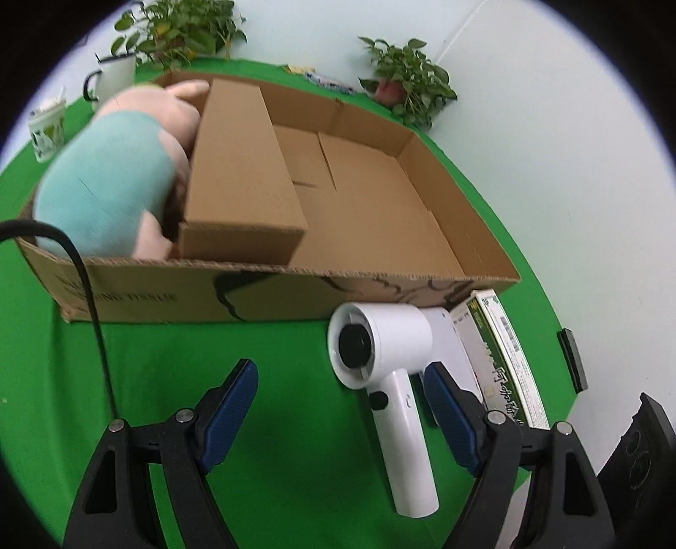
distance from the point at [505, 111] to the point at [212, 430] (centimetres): 107.8
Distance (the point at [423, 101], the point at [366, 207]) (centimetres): 80.4
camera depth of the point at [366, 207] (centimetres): 32.4
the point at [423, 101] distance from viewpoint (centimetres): 75.6
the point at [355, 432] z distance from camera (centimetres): 16.9
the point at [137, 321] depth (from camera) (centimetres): 13.6
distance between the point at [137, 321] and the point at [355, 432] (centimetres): 17.2
